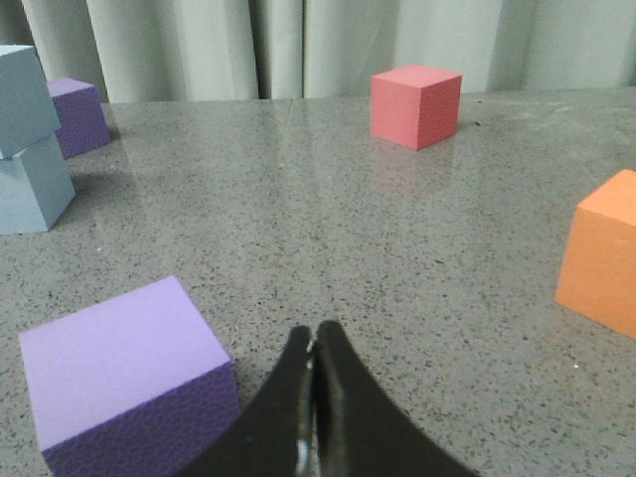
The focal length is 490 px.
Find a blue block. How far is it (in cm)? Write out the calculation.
Position in the image: (30, 119)
Edge pixels: (29, 46), (29, 145)
Size in the image = 145 - 46 = 99 px
Real size ≈ 6.9 cm
Depth = focal length · real size / size in the image = 490 · 6.9 / 99 = 34.2 cm
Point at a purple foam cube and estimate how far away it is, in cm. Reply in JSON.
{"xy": [131, 375], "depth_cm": 16.7}
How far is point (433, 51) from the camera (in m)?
0.600
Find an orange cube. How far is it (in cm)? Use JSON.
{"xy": [597, 283], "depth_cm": 25.4}
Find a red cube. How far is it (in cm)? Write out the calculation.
Position in the image: (413, 96)
Edge pixels: (371, 102), (457, 110)
Size in the image = √((457 - 371)² + (110 - 102)²) = 86 px
Real size ≈ 8.4 cm
Depth = focal length · real size / size in the image = 490 · 8.4 / 86 = 47.9 cm
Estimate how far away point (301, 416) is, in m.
0.077
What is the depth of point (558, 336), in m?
0.254
